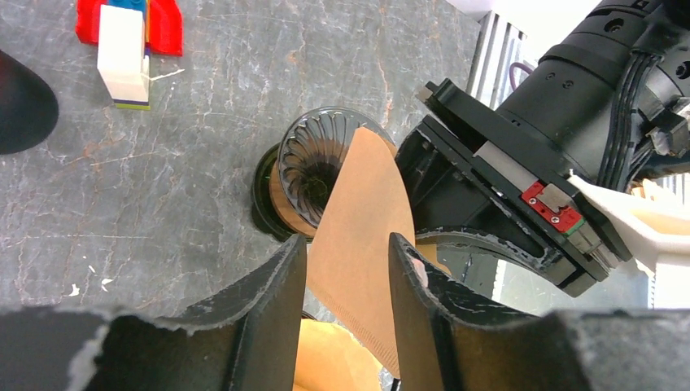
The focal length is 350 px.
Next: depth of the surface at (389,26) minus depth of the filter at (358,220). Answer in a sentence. Seen from the camera, the surface at (389,26) lies further off than the filter at (358,220) by about 357 mm.
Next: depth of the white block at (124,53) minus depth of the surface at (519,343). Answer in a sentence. Seen from the camera, the white block at (124,53) lies further off than the surface at (519,343) by about 271 mm.
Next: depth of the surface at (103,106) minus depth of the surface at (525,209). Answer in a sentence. Seen from the camera, the surface at (103,106) lies further off than the surface at (525,209) by about 241 mm.
